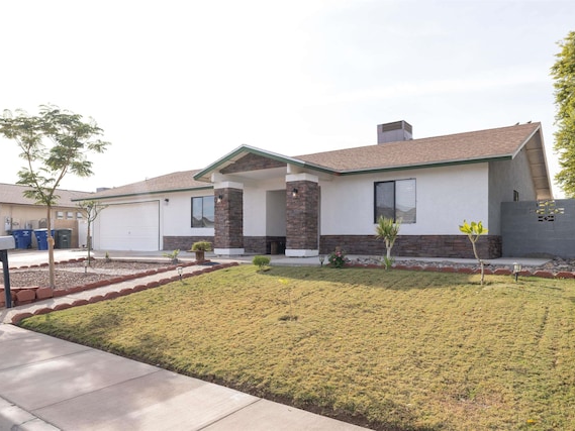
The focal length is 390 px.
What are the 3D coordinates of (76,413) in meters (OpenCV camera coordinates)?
(-1.87, 1.75, 3.47)

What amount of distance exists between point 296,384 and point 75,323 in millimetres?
4468

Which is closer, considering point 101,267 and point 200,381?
point 200,381

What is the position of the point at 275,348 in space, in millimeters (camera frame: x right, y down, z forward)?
(-146, 1612, 4754)

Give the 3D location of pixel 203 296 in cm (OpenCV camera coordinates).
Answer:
(-166, 160, 778)

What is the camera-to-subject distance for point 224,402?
3628 mm

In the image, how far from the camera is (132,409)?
3514 mm

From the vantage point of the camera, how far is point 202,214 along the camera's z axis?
18.1m

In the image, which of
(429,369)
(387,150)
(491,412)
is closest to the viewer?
(491,412)

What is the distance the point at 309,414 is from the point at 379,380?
828 millimetres

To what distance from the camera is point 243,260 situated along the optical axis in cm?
1276

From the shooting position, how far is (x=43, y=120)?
30.8 ft

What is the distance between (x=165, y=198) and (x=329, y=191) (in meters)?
9.11

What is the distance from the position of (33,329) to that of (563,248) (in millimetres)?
14029

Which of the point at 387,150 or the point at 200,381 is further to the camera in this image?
the point at 387,150

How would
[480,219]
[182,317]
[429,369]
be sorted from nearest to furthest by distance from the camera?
[429,369]
[182,317]
[480,219]

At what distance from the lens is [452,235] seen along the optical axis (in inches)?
478

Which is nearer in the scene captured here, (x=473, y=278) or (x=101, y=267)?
(x=473, y=278)

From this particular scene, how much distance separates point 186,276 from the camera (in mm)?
9817

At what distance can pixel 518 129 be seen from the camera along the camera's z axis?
541 inches

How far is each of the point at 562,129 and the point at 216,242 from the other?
21.2m

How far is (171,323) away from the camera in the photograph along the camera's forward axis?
20.2 feet

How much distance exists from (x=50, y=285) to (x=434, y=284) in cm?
914
